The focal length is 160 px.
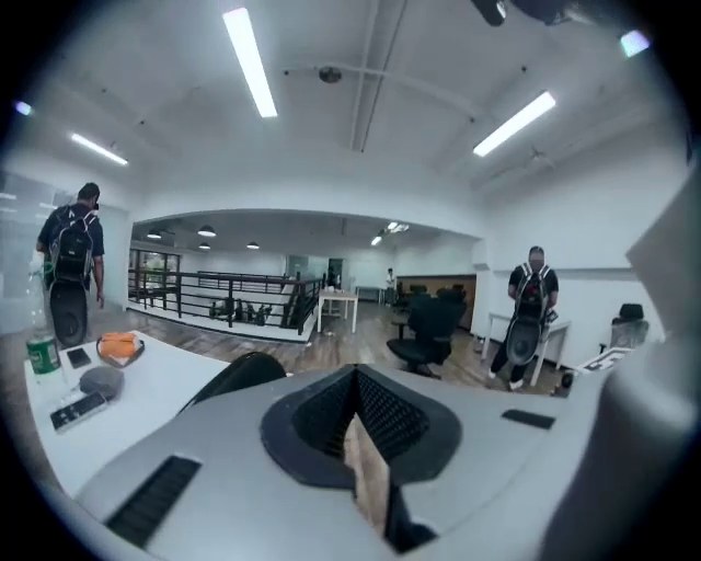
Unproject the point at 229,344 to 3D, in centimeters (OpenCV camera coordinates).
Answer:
(-189.5, 95.3, 213.7)

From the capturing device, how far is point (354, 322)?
11.380 ft

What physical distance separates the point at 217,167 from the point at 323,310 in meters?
4.706

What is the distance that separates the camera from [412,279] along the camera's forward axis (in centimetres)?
580.6

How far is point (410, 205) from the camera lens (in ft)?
9.150

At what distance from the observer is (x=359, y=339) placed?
305.1 cm

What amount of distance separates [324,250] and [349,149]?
2.944 metres

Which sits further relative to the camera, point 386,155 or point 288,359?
point 386,155

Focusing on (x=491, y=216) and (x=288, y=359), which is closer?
(x=288, y=359)

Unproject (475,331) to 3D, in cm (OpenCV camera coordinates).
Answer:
(281.6, 110.0, 317.6)

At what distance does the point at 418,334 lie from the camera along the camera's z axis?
192.7 cm

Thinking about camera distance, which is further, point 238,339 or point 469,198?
point 469,198

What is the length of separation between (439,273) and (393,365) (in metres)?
3.776

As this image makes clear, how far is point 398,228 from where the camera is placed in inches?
200.40

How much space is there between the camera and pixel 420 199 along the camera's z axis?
280.2cm

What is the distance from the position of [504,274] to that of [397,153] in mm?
3240

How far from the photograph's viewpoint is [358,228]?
540.4 cm
